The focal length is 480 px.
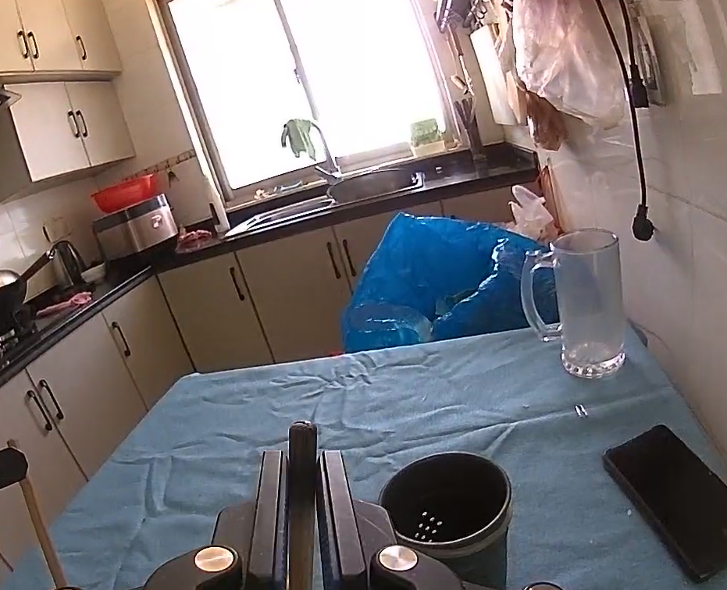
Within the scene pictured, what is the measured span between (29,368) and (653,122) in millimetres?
1463

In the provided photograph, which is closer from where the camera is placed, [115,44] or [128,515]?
[128,515]

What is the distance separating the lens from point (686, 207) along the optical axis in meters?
0.53

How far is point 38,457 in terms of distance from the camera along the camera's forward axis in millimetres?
1005

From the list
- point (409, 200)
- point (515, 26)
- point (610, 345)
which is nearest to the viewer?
point (610, 345)

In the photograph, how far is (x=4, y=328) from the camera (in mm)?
1180

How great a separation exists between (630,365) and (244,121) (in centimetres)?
207.3

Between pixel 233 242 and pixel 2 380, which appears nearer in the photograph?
pixel 2 380

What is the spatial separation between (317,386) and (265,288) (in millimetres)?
1111

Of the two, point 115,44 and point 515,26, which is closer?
point 515,26

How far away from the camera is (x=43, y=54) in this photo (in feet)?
4.70

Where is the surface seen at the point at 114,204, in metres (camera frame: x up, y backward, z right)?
(0.430, -1.928, -1.103)

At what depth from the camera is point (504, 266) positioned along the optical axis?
0.74m

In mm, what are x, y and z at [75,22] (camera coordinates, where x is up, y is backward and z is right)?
(1300, -1639, -1240)

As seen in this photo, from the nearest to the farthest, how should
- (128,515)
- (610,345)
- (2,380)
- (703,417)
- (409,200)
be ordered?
(128,515) < (610,345) < (703,417) < (2,380) < (409,200)

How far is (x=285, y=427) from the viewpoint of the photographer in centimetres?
55.8

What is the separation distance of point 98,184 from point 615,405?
240.2 cm

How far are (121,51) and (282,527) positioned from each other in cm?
252.3

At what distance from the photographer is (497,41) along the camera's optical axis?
4.133 feet

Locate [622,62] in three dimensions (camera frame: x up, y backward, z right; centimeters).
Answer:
(34.1, -56.4, 38.6)

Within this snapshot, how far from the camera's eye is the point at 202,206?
2176 mm

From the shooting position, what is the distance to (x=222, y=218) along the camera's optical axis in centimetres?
193.0

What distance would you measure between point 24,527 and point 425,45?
226.2 cm
